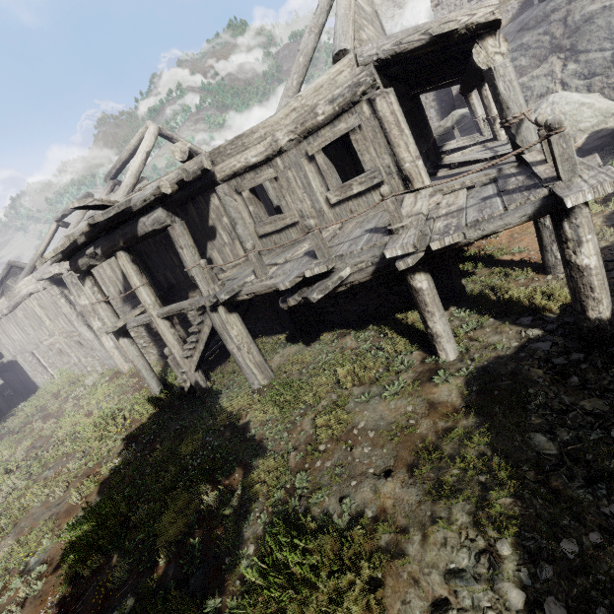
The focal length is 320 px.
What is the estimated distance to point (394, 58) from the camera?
6.07 meters

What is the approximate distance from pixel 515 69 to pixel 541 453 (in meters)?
17.4

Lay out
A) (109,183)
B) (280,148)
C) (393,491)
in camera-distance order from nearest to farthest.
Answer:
(393,491), (280,148), (109,183)

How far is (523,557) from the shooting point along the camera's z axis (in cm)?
315

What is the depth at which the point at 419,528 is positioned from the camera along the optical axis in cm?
382

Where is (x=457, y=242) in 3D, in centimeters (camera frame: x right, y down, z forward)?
(233, -99, 485)

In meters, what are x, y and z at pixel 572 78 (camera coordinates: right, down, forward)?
(10.28, -8.87, 12.18)

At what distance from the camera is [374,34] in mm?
9339

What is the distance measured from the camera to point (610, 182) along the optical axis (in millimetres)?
3423

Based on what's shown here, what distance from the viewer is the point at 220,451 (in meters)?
6.85

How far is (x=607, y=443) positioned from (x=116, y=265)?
46.7 ft

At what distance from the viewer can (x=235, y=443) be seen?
22.9ft

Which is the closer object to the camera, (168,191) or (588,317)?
(588,317)

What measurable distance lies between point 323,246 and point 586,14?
1470 cm

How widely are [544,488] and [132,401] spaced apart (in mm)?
12386

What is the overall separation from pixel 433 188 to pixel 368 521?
20.8 ft

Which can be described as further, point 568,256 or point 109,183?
point 109,183

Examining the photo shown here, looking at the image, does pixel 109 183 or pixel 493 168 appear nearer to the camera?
pixel 493 168

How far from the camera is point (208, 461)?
265 inches

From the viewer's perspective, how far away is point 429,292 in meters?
5.59

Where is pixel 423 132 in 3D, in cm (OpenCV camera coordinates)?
(377, -566, 1022)

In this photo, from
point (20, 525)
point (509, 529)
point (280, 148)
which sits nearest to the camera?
point (509, 529)

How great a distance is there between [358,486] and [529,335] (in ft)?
12.9
